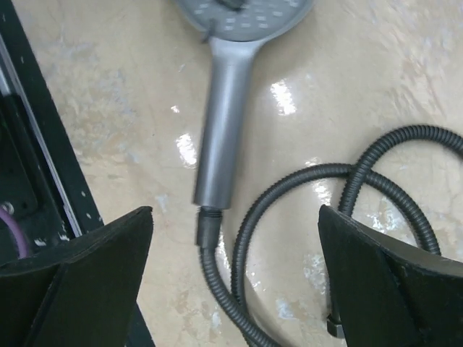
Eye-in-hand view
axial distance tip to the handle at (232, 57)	12.2 centimetres
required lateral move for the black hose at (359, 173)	Right
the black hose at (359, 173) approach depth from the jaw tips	7.4 centimetres
